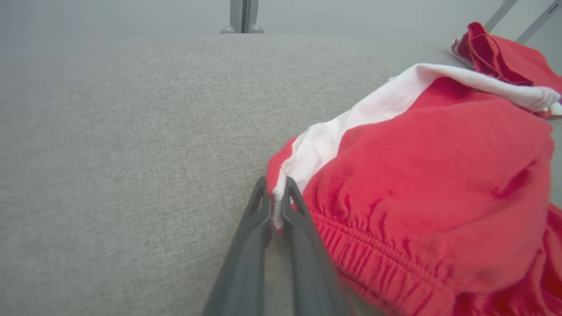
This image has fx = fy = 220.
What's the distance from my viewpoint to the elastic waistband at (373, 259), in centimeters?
About 8.8 centimeters.
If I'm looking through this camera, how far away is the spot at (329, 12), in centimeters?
About 58.4 centimeters.
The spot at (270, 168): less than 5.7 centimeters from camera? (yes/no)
No.
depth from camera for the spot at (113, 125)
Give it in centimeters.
About 12.9 centimeters.
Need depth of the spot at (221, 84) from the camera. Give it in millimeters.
About 173 millimeters.
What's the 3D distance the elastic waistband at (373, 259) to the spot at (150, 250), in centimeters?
About 9.6 centimeters.
